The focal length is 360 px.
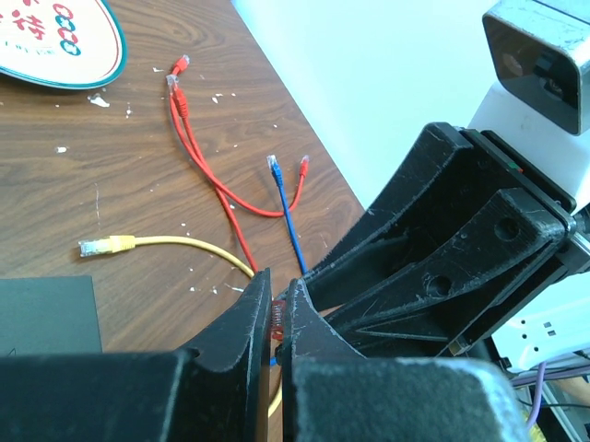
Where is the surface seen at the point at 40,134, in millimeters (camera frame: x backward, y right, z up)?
(-284, -209, 71)

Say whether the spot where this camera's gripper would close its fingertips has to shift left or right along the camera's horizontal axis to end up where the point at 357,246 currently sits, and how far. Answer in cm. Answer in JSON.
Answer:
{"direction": "right", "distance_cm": 3.4}

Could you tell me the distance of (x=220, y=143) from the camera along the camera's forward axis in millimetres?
471

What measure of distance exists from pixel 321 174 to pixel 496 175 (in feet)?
1.755

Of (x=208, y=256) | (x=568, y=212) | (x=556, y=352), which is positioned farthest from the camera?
(x=556, y=352)

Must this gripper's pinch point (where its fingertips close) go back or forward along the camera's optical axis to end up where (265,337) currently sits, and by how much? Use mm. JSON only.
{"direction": "back", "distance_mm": 64}

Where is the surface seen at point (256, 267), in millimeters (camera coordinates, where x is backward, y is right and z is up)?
(-406, -50, -49)

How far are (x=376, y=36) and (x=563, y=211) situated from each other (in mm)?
686

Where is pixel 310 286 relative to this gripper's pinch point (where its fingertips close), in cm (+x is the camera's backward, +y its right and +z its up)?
(-2.4, 1.3, -0.6)

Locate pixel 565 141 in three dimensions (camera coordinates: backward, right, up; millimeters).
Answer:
(-131, 98, 30)

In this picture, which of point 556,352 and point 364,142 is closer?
point 556,352

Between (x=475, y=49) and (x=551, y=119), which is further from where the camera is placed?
(x=475, y=49)

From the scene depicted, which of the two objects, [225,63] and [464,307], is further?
[225,63]

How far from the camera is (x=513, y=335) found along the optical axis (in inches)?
17.97

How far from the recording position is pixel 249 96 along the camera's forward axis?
1.949 ft

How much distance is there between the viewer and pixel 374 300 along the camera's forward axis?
151mm

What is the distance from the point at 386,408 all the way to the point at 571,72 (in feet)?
0.402

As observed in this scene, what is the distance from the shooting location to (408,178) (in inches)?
6.31

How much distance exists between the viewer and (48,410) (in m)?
0.030

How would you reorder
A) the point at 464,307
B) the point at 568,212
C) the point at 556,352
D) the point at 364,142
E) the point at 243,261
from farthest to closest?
the point at 364,142, the point at 556,352, the point at 243,261, the point at 464,307, the point at 568,212

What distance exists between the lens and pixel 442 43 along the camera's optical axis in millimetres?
661

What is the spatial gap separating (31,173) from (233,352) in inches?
10.87

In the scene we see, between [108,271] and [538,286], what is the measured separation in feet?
0.916

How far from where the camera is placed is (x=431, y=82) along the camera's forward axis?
687 mm

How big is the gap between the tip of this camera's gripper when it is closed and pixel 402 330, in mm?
60

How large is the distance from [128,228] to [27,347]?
128mm

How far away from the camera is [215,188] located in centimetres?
41.8
